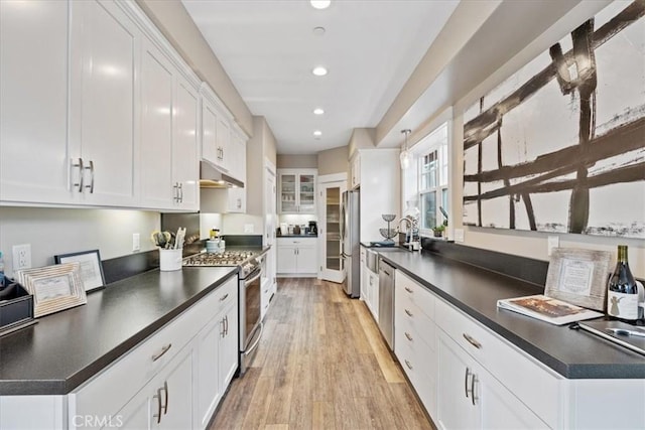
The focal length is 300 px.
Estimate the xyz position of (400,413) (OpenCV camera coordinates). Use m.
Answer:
(0.53, 1.35, 2.06)

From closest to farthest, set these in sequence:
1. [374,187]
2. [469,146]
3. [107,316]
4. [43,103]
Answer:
[43,103] < [107,316] < [469,146] < [374,187]

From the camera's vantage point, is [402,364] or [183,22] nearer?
[183,22]

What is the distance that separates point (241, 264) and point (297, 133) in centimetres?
327

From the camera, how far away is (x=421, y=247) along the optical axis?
350cm

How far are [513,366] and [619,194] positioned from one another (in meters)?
0.81

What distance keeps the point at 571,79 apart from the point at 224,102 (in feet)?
8.90

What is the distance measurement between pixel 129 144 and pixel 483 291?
200 cm

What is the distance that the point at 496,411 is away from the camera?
3.84 feet

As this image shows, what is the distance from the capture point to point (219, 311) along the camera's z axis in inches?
79.5

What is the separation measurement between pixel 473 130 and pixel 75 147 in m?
2.50

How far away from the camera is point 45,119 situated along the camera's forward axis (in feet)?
3.42

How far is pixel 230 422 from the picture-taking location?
6.43 feet

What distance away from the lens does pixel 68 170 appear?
1142 millimetres

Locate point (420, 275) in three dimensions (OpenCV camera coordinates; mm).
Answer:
(675, 415, 2074)

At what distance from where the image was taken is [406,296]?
239cm

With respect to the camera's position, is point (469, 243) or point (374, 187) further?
point (374, 187)

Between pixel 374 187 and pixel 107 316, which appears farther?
pixel 374 187

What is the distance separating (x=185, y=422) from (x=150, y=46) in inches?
79.2

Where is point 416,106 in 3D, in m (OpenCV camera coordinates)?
(0.92, -1.06, 2.94)

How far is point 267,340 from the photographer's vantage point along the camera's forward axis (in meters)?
3.25

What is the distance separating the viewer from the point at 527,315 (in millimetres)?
1219

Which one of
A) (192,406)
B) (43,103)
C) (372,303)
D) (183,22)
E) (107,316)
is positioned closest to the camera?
(43,103)
